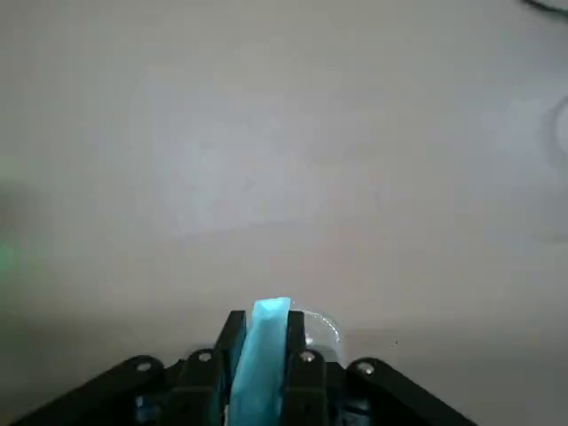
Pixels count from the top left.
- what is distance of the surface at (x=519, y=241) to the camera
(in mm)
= 437
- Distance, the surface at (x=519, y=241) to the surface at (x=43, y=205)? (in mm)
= 693
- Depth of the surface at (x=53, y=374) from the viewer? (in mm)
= 521
